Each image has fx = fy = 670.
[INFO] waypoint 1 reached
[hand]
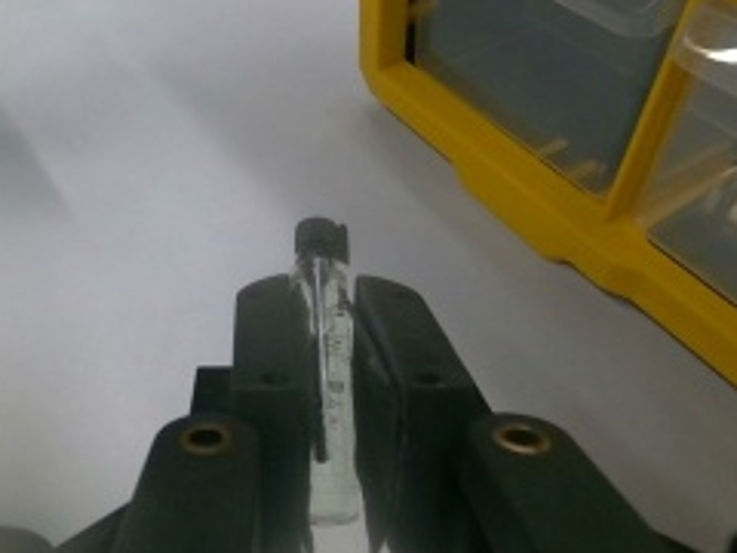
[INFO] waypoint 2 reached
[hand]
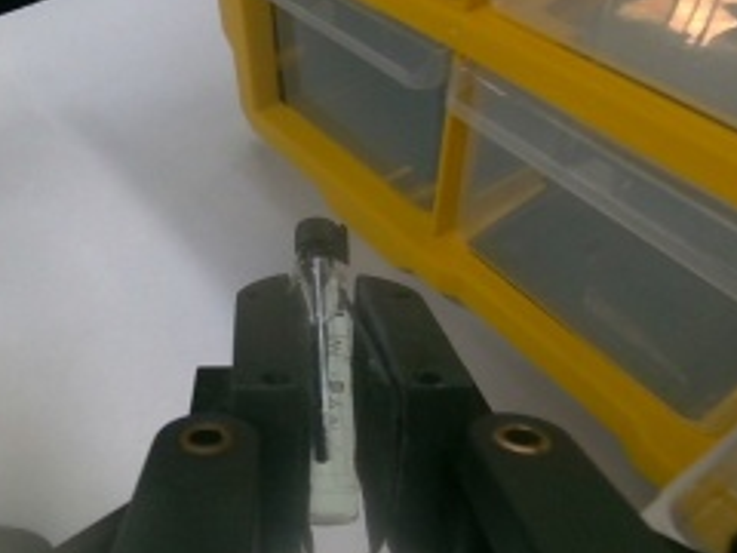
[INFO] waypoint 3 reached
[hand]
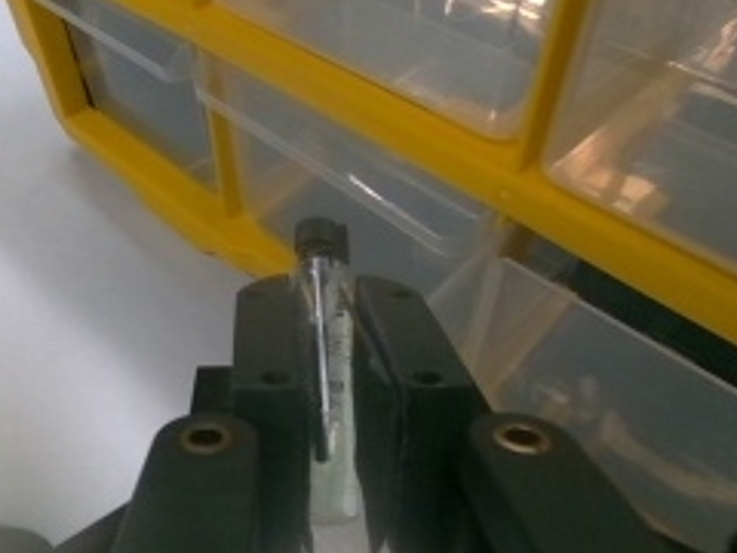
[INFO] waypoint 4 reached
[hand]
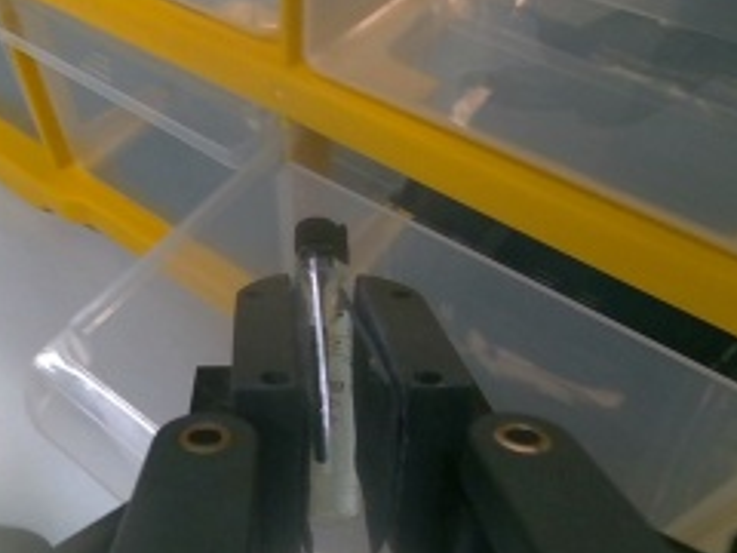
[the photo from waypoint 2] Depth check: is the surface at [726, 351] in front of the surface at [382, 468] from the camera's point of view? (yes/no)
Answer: no
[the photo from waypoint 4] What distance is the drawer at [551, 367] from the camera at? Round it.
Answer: roughly 5 inches
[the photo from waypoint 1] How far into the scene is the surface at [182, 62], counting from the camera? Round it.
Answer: roughly 14 inches
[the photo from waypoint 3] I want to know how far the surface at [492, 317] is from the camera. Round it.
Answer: roughly 7 inches
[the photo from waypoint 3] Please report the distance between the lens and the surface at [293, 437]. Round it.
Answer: roughly 3 inches
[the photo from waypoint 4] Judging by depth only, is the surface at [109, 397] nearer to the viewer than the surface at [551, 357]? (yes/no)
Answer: yes
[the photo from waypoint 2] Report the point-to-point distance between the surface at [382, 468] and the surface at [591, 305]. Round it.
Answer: roughly 7 inches
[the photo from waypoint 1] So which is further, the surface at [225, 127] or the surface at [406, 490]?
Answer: the surface at [225, 127]
